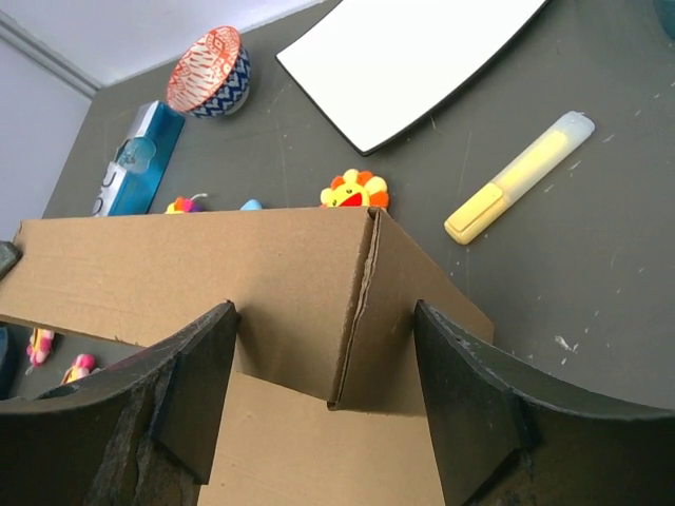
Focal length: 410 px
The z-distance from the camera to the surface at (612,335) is 235mm.
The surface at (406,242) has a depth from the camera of 146mm.
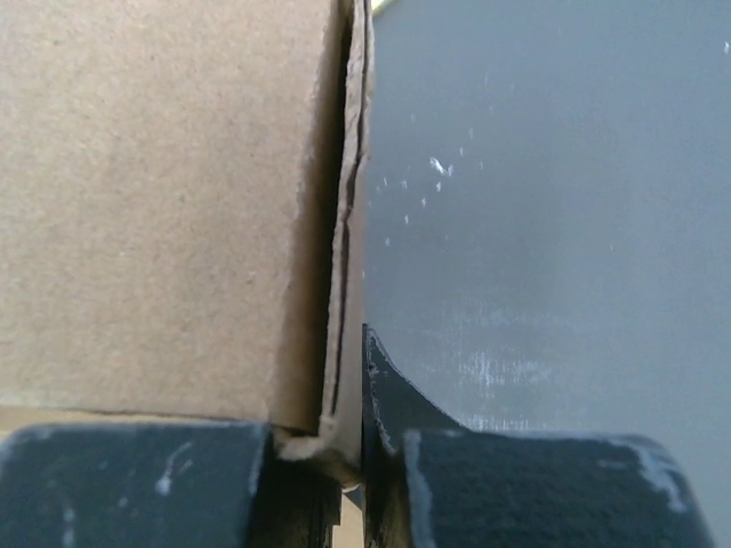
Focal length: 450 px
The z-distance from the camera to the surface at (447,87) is 243mm.
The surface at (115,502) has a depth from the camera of 30mm.
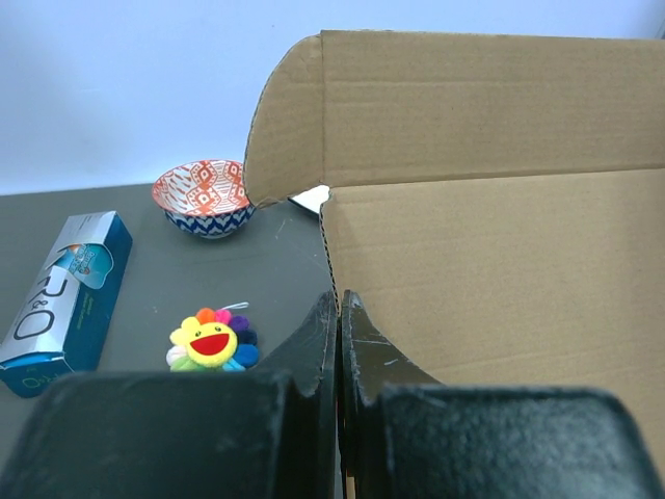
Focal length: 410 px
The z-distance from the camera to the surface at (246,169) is 134mm.
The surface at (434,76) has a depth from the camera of 158mm.
